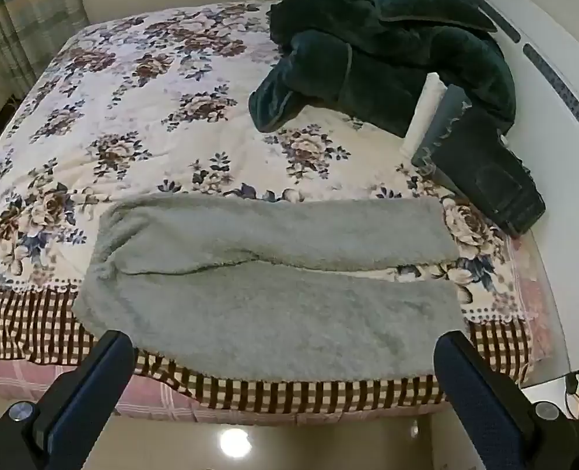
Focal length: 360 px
The point at (6, 81) closer than 320 centimeters to the lens? Write 1 for yes and 0 for no.
=> 1
For this image, determine the depth of the point at (125, 73). (in cm)
=> about 118.0 centimeters
Could you estimate how far the point at (64, 156) is from the camera, in cm?
=> about 94.0 centimeters
Please report the distance between the lens and the point at (548, 216). (in cm)
=> about 101.5 centimeters
how far away is the point at (188, 14) from the camera in this shot
(in cm)
=> about 145.4 centimeters
The point at (548, 216) and the point at (64, 156): distance, in cm?
=> about 155.6 centimeters
